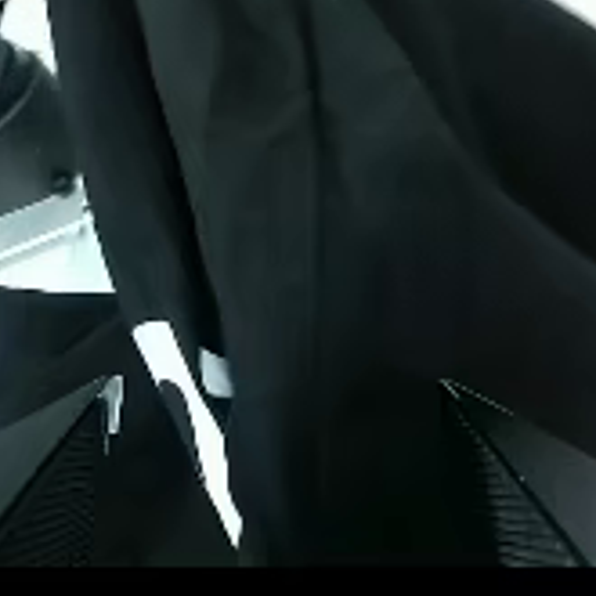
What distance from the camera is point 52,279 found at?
598 millimetres

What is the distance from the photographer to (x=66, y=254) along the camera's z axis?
608mm

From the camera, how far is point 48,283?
1.958 ft

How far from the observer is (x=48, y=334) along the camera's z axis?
0.417 meters

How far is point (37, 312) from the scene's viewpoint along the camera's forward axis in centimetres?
42.1

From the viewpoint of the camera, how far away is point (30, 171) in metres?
0.636

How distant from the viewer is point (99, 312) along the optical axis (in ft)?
1.396

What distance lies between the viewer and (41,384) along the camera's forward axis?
16.03 inches
